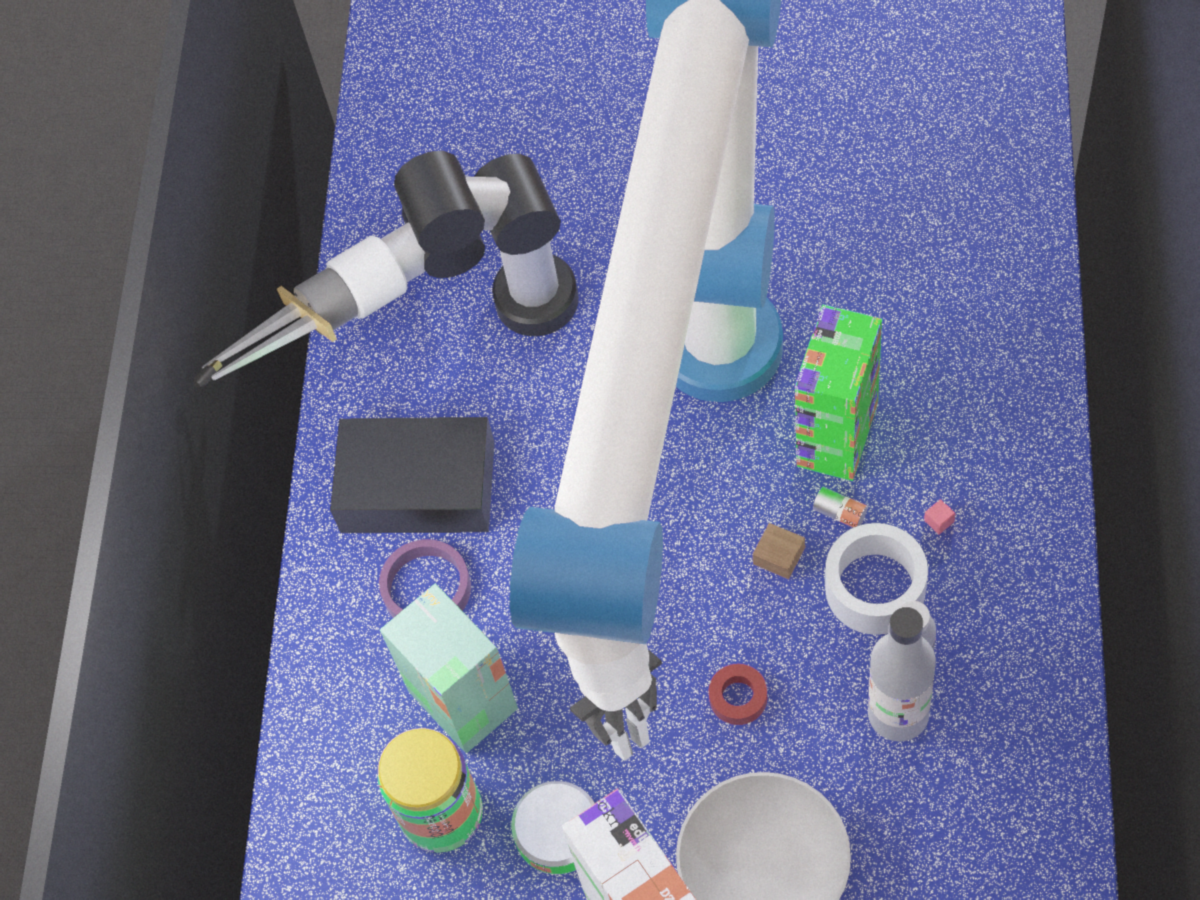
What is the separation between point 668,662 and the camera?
222.5 centimetres

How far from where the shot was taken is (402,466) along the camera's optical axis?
7.507 feet

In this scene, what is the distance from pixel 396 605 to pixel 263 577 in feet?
1.481

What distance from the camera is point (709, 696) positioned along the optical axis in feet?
7.167

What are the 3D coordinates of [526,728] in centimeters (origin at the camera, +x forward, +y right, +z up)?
(220.6, -7.4, -27.9)

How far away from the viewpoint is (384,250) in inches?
92.19

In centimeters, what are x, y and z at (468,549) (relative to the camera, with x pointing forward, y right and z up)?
(230.3, -13.7, -10.4)

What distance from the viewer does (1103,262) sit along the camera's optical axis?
9.051 ft

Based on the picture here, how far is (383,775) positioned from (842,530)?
0.550m

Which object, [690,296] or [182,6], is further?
[182,6]

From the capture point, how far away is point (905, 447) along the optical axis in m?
2.312

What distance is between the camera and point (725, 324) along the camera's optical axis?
89.15 inches

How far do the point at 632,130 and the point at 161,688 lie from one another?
826mm

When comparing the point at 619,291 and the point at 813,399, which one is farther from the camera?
the point at 813,399

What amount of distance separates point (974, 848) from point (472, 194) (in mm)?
804

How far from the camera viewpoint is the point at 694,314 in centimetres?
225.7

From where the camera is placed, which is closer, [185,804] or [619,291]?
[619,291]
